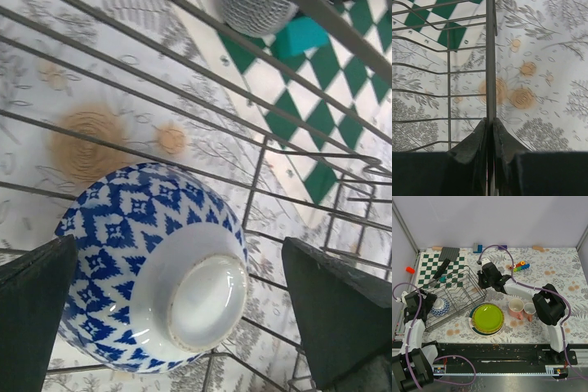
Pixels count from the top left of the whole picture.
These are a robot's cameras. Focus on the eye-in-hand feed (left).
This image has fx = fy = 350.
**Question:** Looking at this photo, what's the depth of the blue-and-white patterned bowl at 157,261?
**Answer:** About 138 mm

